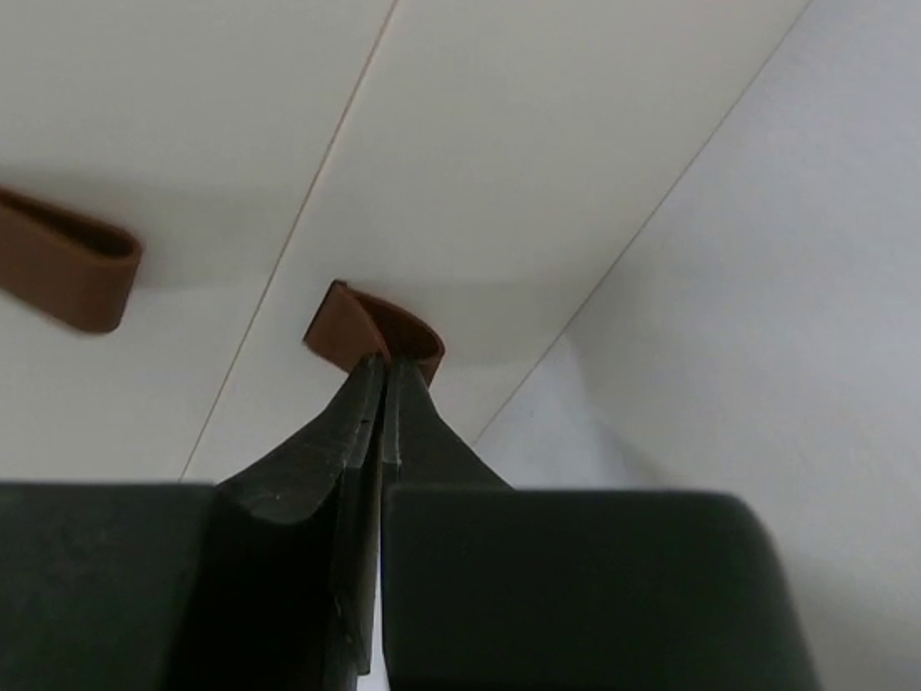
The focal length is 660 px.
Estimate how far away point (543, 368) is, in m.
0.175
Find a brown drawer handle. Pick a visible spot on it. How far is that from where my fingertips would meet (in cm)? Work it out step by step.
Where the fingertips would meet: pixel (389, 370), depth ~ 14.9 cm
Brown drawer handle: pixel (57, 257), depth ~ 11.9 cm
Ahead = object depth - fingertip depth = 11.9 - 14.9 = -3.0 cm
Right of the fingertips ~ -6.0 cm
Down from the fingertips ~ -2.4 cm
Distance = sqrt(ahead**2 + right**2 + down**2) = sqrt((-3.0)**2 + (-6.0)**2 + (-2.4)**2) = 7.1 cm
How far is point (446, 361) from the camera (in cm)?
17.7
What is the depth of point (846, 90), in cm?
11.7
